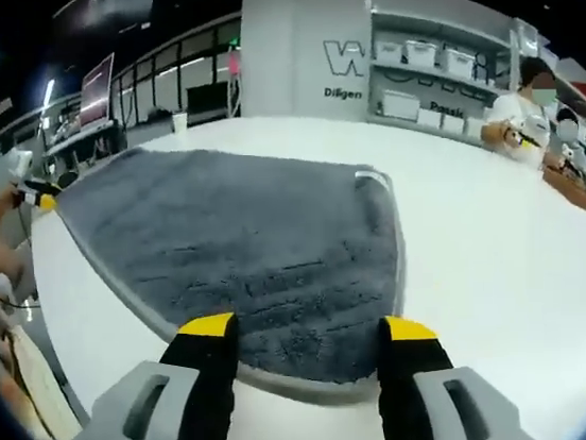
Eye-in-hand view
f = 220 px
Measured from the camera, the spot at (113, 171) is 33.8 cm away.
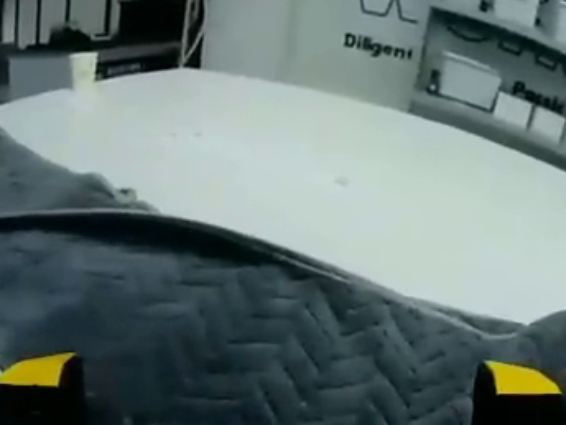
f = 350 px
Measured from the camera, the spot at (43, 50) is 189.8 cm away.
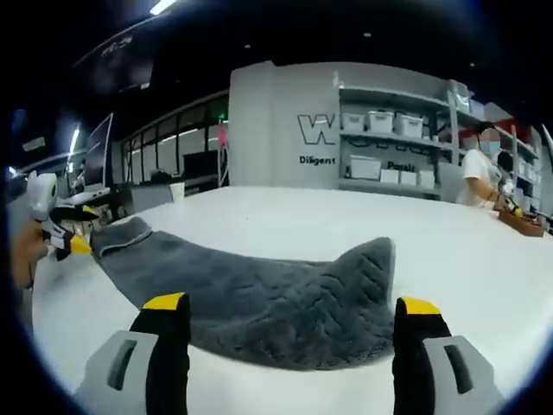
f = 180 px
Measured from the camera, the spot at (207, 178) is 253.0 cm away.
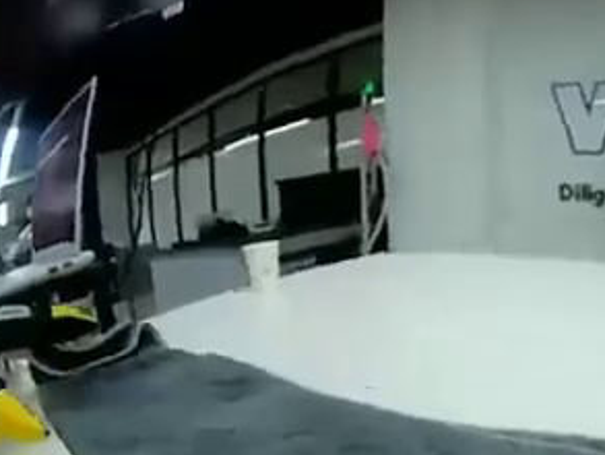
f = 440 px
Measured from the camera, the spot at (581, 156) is 217.0 cm away.
